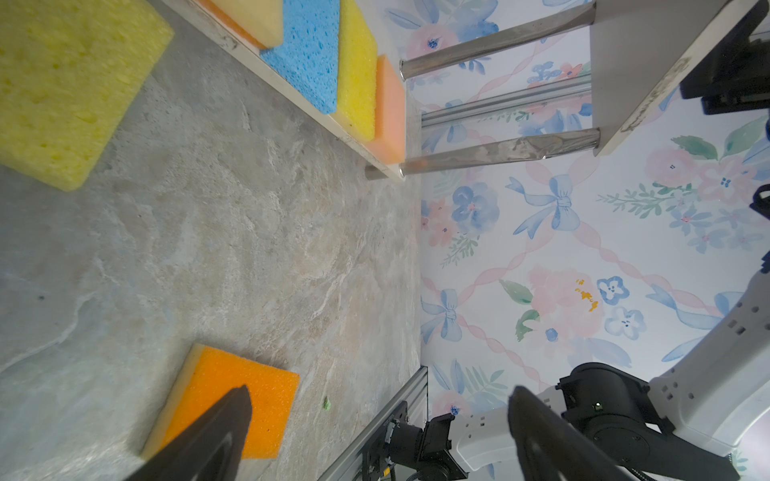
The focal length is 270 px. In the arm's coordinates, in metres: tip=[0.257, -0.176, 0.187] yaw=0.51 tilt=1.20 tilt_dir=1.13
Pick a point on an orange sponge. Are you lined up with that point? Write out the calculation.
Orange sponge: at (215, 371)
Where the gripper would land if it went straight down: (120, 349)
Offset right in the image ~ 0.053 m
Offset up in the image ~ -0.025 m
Image right, in the arm's axes = (cos(yaw), sin(yaw)) = (cos(0.51), sin(0.51)) = (0.873, 0.488)
Image up, in the arm's axes = (-sin(yaw), cos(yaw)) = (-0.488, 0.873)
Move = offset right * image right + offset up * image up = 0.053 * (0.873, 0.488) + (-0.025) * (-0.488, 0.873) = (0.058, 0.004) m
Target = tip + move = (0.257, -0.176) + (0.058, 0.004) = (0.315, -0.172) m
Length of the move = sqrt(0.058**2 + 0.004**2) = 0.058 m
Lined up (within 0.02 m)? 0.058 >= 0.02, so no
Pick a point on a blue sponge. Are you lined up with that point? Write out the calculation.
Blue sponge: at (303, 59)
Where the gripper would land if it went straight down: (120, 349)
Offset right in the image ~ 0.063 m
Offset up in the image ~ 0.202 m
Image right, in the arm's axes = (cos(yaw), sin(yaw)) = (cos(0.51), sin(0.51)) = (0.873, 0.488)
Image up, in the arm's axes = (-sin(yaw), cos(yaw)) = (-0.488, 0.873)
Move = offset right * image right + offset up * image up = 0.063 * (0.873, 0.488) + 0.202 * (-0.488, 0.873) = (-0.044, 0.207) m
Target = tip + move = (0.257, -0.176) + (-0.044, 0.207) = (0.213, 0.031) m
Length of the move = sqrt((-0.044)**2 + 0.207**2) = 0.212 m
Lined up (within 0.02 m)? 0.212 >= 0.02, so no
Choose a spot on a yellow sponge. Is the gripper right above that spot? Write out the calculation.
Yellow sponge: at (81, 51)
Where the gripper would land if it went straight down: (120, 349)
Offset right in the image ~ -0.037 m
Offset up in the image ~ 0.156 m
Image right, in the arm's axes = (cos(yaw), sin(yaw)) = (cos(0.51), sin(0.51)) = (0.873, 0.488)
Image up, in the arm's axes = (-sin(yaw), cos(yaw)) = (-0.488, 0.873)
Move = offset right * image right + offset up * image up = -0.037 * (0.873, 0.488) + 0.156 * (-0.488, 0.873) = (-0.108, 0.118) m
Target = tip + move = (0.257, -0.176) + (-0.108, 0.118) = (0.149, -0.058) m
Length of the move = sqrt((-0.108)**2 + 0.118**2) = 0.160 m
Lined up (within 0.02 m)? 0.160 >= 0.02, so no
